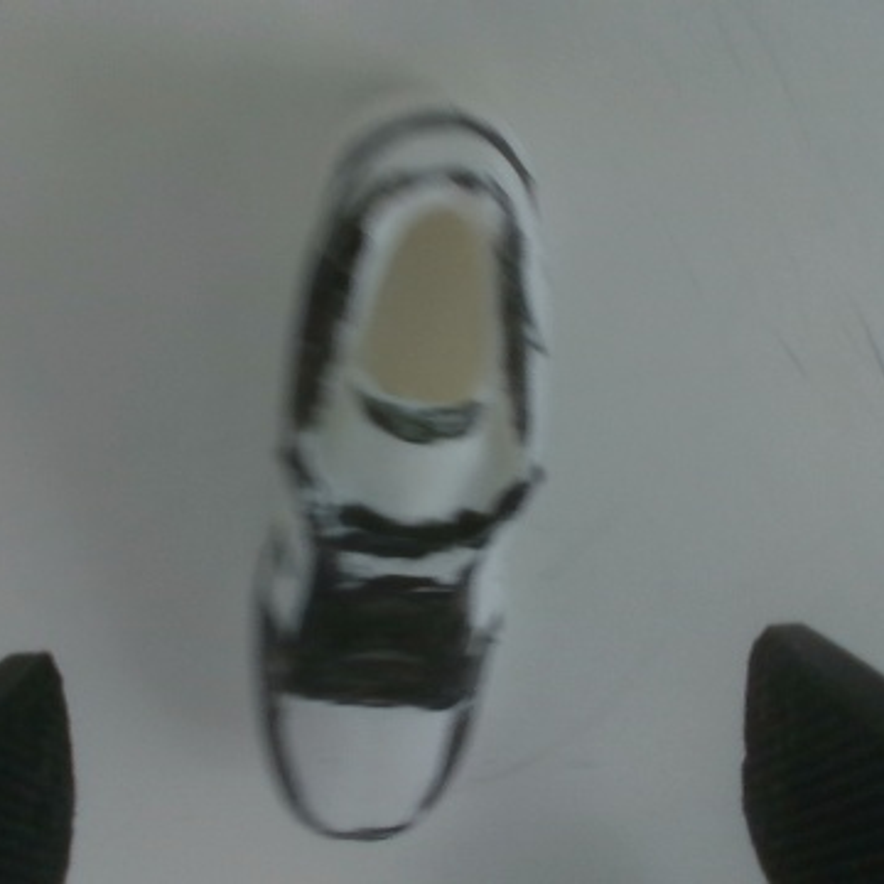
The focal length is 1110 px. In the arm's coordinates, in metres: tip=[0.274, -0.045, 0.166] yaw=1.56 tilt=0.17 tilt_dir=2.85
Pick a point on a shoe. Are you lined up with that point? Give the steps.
Shoe: pixel (408, 440)
Where the gripper would land: (375, 496)
Error right in the picture ≈ 0.006 m
Error up in the picture ≈ 0.011 m
Picture right, in the arm's axes = (cos(yaw), sin(yaw)) = (cos(1.56), sin(1.56)) = (0.011, 1.000)
Picture up, in the arm's axes = (-sin(yaw), cos(yaw)) = (-1.000, 0.011)
Move = error right * picture right + error up * picture up = 0.006 * (0.011, 1.000) + 0.011 * (-1.000, 0.011) = (-0.011, 0.006) m
Goal = tip + move = (0.274, -0.045) + (-0.011, 0.006) = (0.263, -0.039) m
Distance to move = sqrt((-0.011)^2 + 0.006^2) = 0.013 m
Lined up (within 0.02 m)? 0.013 < 0.02, so yes
